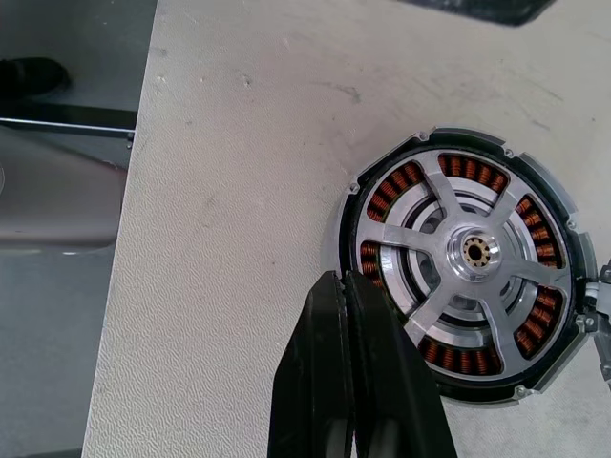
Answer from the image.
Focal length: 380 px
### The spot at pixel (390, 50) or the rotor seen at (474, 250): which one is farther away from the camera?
The spot at pixel (390, 50)

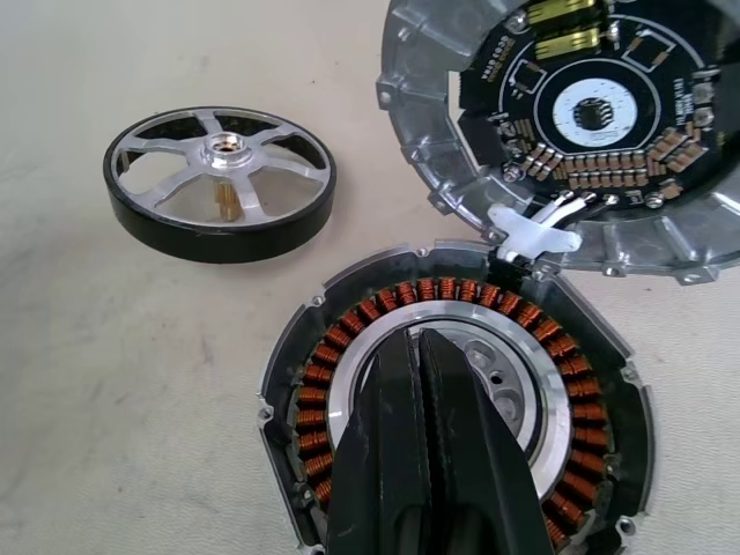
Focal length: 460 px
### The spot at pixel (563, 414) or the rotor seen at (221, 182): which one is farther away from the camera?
The rotor seen at (221, 182)

